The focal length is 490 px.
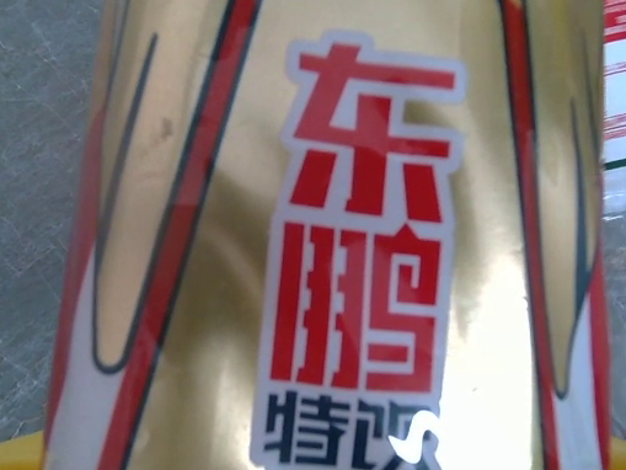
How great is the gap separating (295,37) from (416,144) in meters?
0.020

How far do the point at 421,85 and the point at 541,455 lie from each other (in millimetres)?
47

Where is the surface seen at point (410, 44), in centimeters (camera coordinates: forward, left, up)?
(6.2, -1.2, 2.4)

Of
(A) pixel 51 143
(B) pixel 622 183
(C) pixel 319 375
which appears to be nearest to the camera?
(C) pixel 319 375

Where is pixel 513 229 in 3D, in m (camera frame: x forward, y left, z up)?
(0.060, -0.025, 0.001)

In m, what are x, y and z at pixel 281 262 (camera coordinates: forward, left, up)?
(0.057, 0.004, -0.003)

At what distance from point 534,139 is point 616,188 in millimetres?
90

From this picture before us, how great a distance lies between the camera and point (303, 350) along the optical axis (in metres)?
0.055

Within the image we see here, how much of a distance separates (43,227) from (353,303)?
12.5 cm

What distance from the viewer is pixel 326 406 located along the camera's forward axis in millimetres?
55

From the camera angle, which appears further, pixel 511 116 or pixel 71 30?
pixel 71 30

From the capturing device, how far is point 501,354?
5.7 centimetres

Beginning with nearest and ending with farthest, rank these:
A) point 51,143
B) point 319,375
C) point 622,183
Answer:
point 319,375
point 622,183
point 51,143

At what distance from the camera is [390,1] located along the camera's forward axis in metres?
0.063

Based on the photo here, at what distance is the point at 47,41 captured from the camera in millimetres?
161

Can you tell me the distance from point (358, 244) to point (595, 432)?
0.037 m

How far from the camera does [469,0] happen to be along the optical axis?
0.064 m

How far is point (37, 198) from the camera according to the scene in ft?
0.484

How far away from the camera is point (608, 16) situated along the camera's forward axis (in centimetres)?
14.1

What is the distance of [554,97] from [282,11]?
3.7 centimetres

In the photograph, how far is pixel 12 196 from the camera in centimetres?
14.6

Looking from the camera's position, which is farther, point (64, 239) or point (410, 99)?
point (64, 239)
